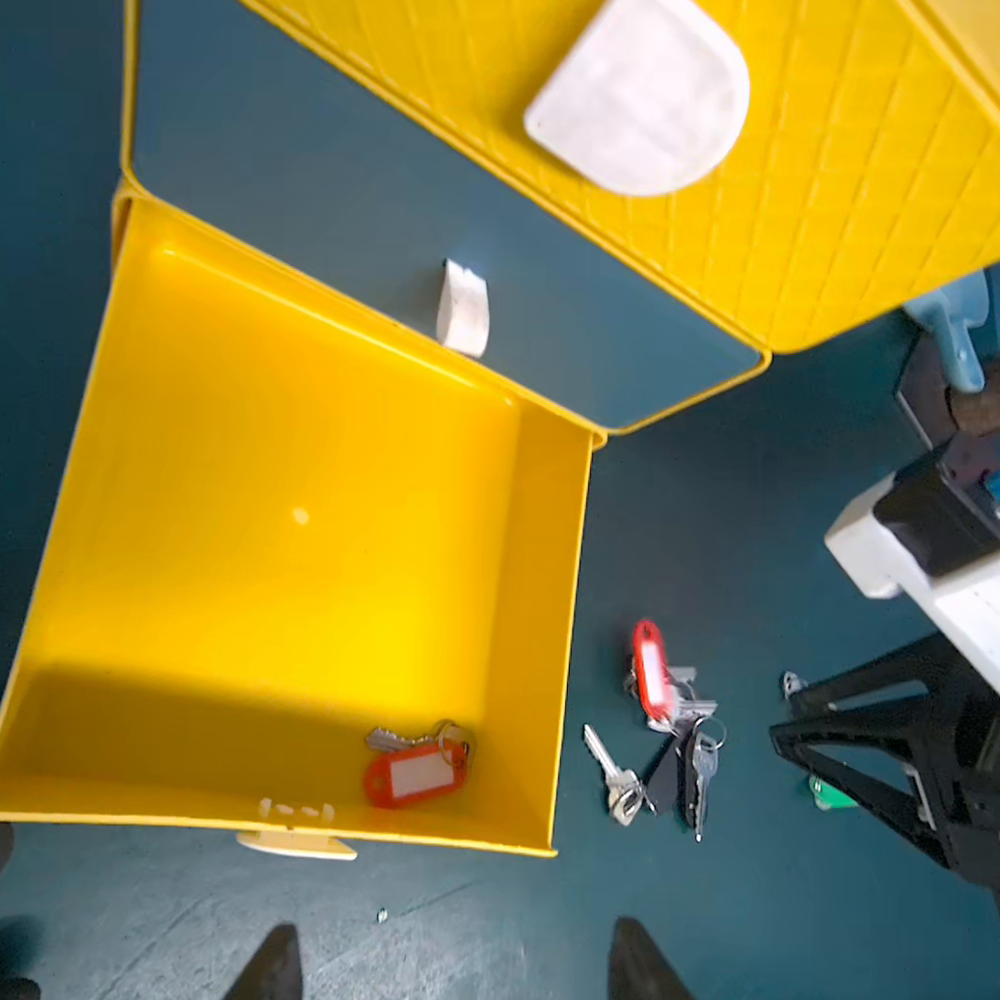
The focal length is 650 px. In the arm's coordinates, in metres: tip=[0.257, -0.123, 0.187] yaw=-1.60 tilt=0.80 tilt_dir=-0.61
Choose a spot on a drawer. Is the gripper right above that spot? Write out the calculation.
Drawer: pixel (245, 489)
Spot straight below the gripper: (232, 770)
Error right in the image ≈ -0.001 m
Error up in the image ≈ 0.102 m
Image right, in the arm's axes = (cos(yaw), sin(yaw)) = (cos(-1.60), sin(-1.60)) = (-0.029, -1.000)
Image up, in the arm's axes = (-sin(yaw), cos(yaw)) = (1.000, -0.029)
Move = error right · image right + error up · image up = -0.001 · (-0.029, -1.000) + 0.102 · (1.000, -0.029) = (0.102, -0.002) m
Target = tip + move = (0.257, -0.123) + (0.102, -0.002) = (0.359, -0.125) m
Distance to move = √(0.102² + (-0.002)²) = 0.102 m
Lined up (within 0.02 m)? 0.102 ≥ 0.02, so no
